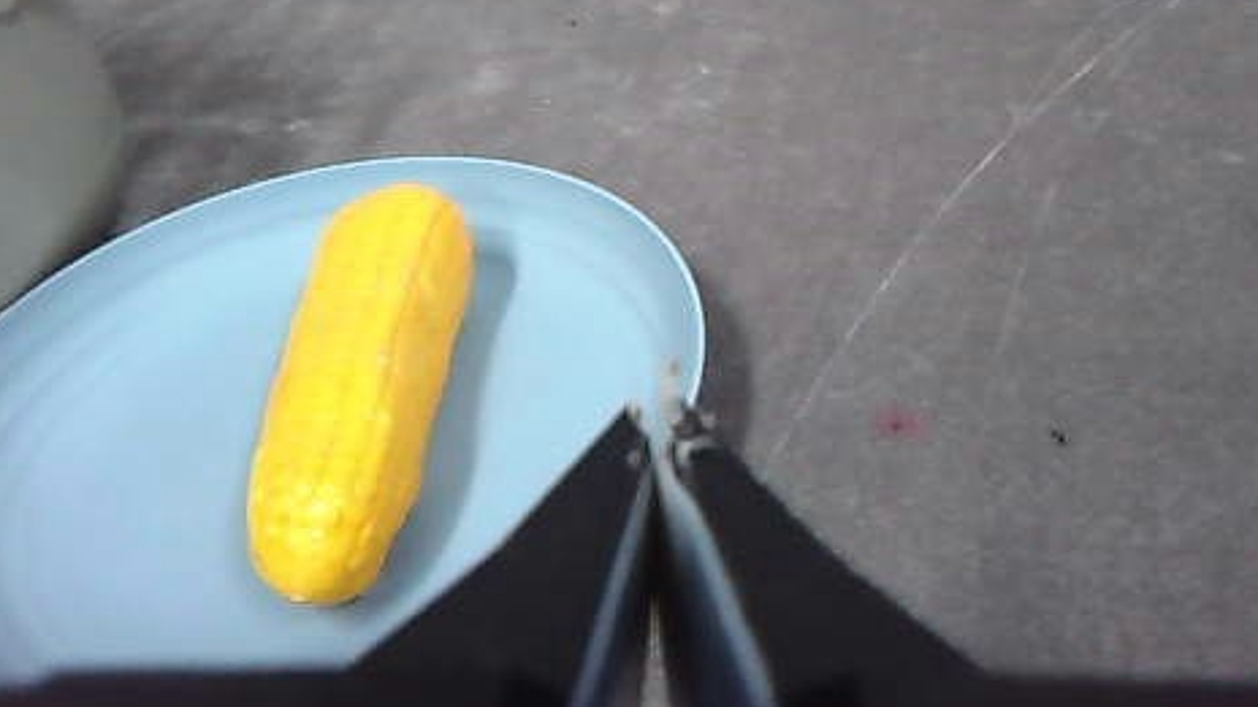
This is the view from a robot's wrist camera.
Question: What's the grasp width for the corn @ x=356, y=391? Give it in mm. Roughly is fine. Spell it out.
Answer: thirty-eight millimetres

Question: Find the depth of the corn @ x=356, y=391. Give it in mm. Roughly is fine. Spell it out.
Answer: two hundred seventy-four millimetres

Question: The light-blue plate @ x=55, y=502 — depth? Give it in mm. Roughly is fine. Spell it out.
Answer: three hundred three millimetres

